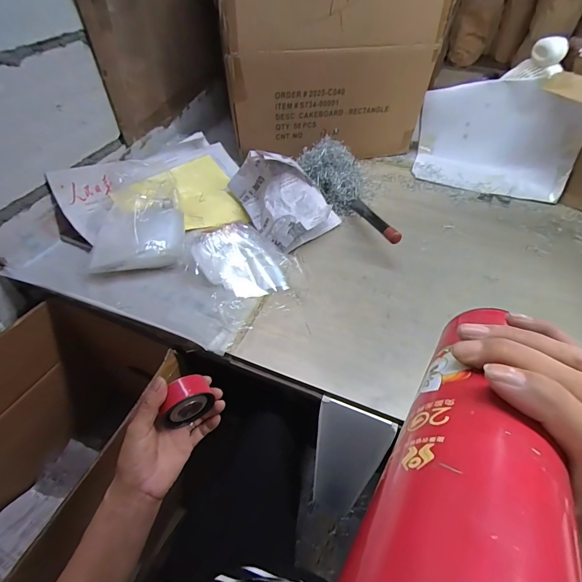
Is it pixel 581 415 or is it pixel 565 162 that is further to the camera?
pixel 565 162

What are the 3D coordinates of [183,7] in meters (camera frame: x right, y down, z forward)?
(-0.315, -0.832, 0.974)

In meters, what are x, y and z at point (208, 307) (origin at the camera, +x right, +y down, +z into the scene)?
(-0.154, 0.031, 0.624)

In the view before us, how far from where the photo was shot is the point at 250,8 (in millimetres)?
771

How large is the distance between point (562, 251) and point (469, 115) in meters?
0.493

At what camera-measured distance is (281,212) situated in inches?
30.47

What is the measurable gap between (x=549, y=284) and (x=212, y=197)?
804 mm

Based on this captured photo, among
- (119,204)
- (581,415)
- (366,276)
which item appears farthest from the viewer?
(119,204)

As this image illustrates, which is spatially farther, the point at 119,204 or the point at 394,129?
the point at 394,129

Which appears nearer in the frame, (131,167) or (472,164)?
(131,167)

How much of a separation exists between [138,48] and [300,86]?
17.05 inches

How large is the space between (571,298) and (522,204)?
350 millimetres

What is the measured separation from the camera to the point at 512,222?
83.8 centimetres

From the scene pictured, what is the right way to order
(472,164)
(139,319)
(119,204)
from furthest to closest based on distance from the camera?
1. (472,164)
2. (119,204)
3. (139,319)

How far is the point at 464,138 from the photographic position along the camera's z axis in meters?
1.019

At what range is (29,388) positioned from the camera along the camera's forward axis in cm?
68.4

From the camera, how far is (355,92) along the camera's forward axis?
932 mm

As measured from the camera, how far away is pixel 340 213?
2.832ft

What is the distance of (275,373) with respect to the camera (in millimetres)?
574

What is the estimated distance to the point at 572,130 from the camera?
86.8 cm

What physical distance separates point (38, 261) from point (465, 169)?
1.159 metres

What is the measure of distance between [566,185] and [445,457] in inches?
43.25

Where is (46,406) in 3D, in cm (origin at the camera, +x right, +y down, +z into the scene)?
(-53.9, 25.5, 73.0)
